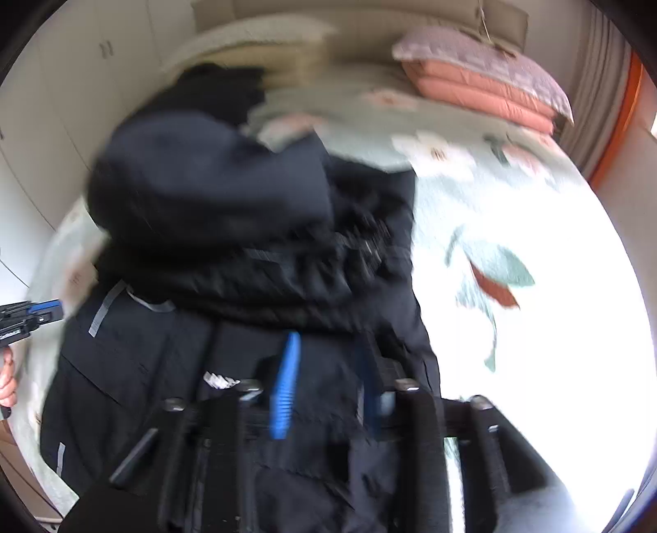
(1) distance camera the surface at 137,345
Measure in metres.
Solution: I'd estimate 0.219 m.
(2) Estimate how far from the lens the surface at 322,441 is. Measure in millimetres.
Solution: Around 174 mm.
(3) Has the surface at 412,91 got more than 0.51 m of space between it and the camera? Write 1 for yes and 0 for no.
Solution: 1
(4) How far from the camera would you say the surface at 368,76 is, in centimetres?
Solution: That's 81.8 cm.
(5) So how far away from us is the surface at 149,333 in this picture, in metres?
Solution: About 0.221 m.
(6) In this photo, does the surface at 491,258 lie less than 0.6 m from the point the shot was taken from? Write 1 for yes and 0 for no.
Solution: 1
